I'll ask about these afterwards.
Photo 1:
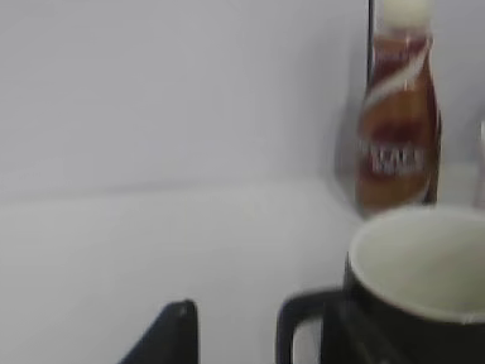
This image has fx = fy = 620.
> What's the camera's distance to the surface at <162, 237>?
approximately 44.4 centimeters
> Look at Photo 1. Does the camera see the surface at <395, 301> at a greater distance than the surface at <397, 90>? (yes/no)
no
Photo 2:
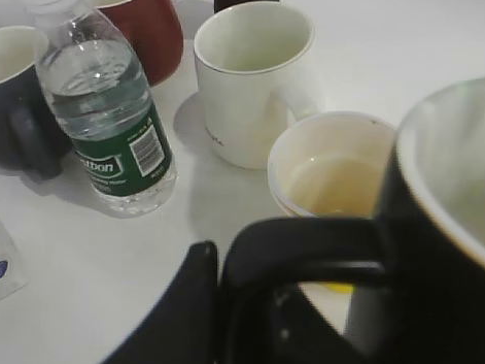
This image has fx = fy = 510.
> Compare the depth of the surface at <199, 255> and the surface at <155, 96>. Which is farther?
the surface at <155, 96>
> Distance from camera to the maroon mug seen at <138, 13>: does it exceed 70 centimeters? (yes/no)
no
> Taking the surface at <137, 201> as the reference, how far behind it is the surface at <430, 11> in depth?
approximately 11.8 centimeters
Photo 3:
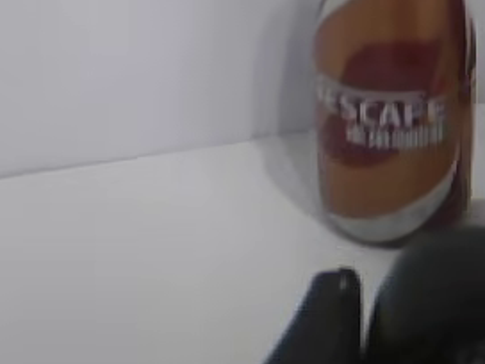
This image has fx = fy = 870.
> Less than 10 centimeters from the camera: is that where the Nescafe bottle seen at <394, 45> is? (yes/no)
no
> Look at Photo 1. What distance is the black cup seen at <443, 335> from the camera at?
approximately 22.7 centimeters
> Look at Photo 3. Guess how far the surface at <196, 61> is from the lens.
approximately 35.7 centimeters
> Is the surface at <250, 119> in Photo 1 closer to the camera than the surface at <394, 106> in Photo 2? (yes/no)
no
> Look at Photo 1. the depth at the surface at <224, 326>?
approximately 35.2 centimeters
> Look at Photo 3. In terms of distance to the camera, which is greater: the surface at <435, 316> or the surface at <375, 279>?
the surface at <375, 279>
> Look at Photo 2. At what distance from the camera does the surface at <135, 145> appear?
approximately 30.3 centimeters
